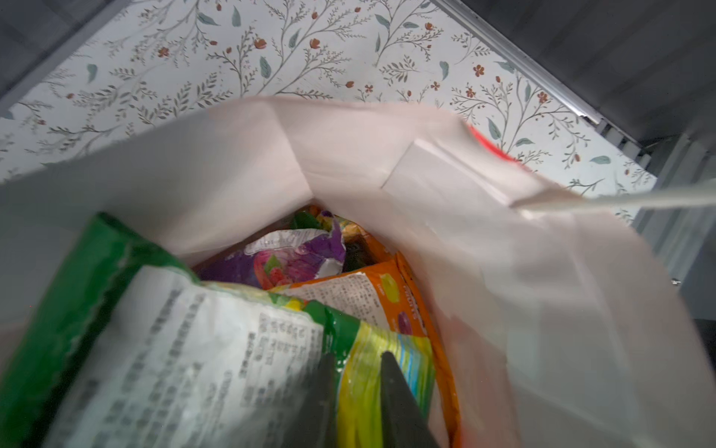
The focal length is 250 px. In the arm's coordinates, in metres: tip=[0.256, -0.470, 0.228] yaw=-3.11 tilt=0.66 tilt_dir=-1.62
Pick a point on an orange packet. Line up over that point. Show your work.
Orange packet: pixel (354, 293)
Spot straight below the gripper: (358, 365)
Error right in the picture ≈ 0.000 m
Error up in the picture ≈ 0.023 m
Picture right, in the arm's axes = (cos(yaw), sin(yaw)) = (cos(-3.11), sin(-3.11)) = (-1.000, -0.032)
Picture up, in the arm's axes = (-sin(yaw), cos(yaw)) = (0.032, -1.000)
Move = error right · picture right + error up · picture up = 0.000 · (-1.000, -0.032) + 0.023 · (0.032, -1.000) = (0.001, -0.023) m
Target = tip + move = (0.256, -0.470) + (0.001, -0.023) = (0.257, -0.493) m
Length of the move = √(0.001² + (-0.023)²) = 0.023 m
Lined up already (within 0.02 m)? 0.023 ≥ 0.02, so no
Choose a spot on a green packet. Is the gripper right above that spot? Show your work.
Green packet: pixel (130, 380)
Spot straight below the gripper: (358, 365)
Error right in the picture ≈ -0.059 m
Error up in the picture ≈ 0.007 m (measured parallel to the ground, though from here the point appears below the landing spot)
Picture right, in the arm's axes = (cos(yaw), sin(yaw)) = (cos(-3.11), sin(-3.11)) = (-1.000, -0.032)
Picture up, in the arm's axes = (-sin(yaw), cos(yaw)) = (0.032, -1.000)
Move = error right · picture right + error up · picture up = -0.059 · (-1.000, -0.032) + 0.007 · (0.032, -1.000) = (0.059, -0.005) m
Target = tip + move = (0.256, -0.470) + (0.059, -0.005) = (0.315, -0.475) m
Length of the move = √(0.059² + (-0.005)²) = 0.059 m
Lined up (within 0.02 m)? 0.059 ≥ 0.02, so no
